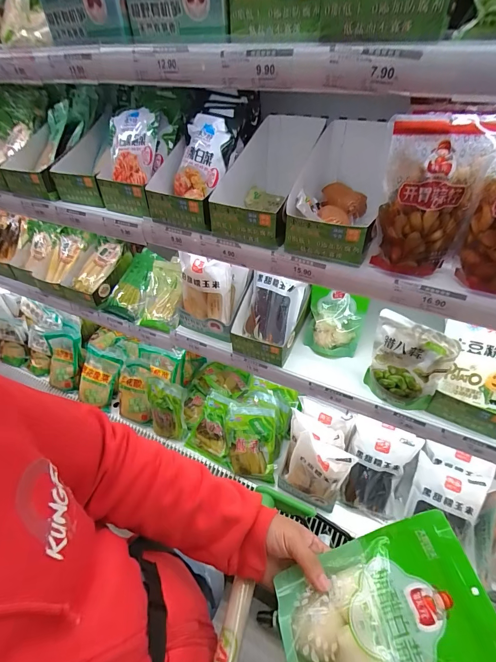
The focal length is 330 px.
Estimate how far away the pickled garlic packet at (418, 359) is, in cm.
65.1
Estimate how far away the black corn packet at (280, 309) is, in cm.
80.5
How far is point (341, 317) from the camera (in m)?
0.776
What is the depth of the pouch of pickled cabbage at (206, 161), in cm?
63.6
